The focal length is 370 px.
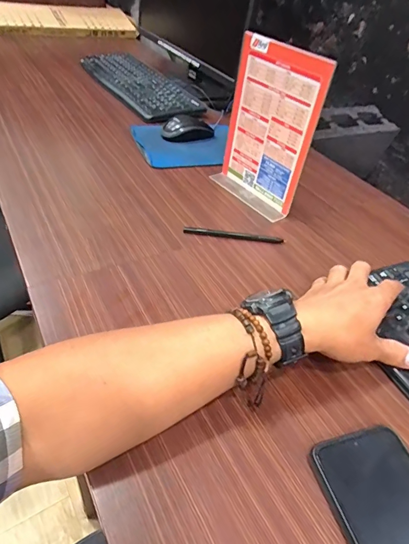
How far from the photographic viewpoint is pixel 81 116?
0.732 metres

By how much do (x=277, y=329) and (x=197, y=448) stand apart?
0.113 metres

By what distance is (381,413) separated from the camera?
0.338m

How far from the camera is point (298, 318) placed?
0.981 ft

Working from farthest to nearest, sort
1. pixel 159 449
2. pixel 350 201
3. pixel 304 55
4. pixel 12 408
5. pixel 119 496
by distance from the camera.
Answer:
pixel 350 201 > pixel 304 55 > pixel 159 449 > pixel 119 496 > pixel 12 408

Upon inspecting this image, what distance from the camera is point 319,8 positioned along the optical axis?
2.406ft

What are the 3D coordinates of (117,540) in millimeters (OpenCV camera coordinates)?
(-57, 176, 244)

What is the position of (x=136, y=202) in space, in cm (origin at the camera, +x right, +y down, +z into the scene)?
(-10.2, -10.4, 56.2)

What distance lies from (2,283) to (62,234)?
561mm

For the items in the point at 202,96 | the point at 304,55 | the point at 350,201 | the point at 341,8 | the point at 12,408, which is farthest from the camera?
the point at 202,96

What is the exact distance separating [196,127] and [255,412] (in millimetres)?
578

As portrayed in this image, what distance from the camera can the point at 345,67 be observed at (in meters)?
0.721

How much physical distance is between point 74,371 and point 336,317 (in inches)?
8.28

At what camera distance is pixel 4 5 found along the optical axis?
4.261 ft

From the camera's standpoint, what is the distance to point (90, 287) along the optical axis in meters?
0.403

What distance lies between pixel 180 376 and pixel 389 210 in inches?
20.53

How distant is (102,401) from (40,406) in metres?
0.039

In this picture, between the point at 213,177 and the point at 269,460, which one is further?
the point at 213,177

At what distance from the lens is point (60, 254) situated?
1.451 feet

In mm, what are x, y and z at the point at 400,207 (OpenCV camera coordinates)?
(334, -111, 634)

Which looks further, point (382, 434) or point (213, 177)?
point (213, 177)

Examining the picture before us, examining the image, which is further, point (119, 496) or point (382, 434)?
point (382, 434)

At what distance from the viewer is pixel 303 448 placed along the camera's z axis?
0.302m
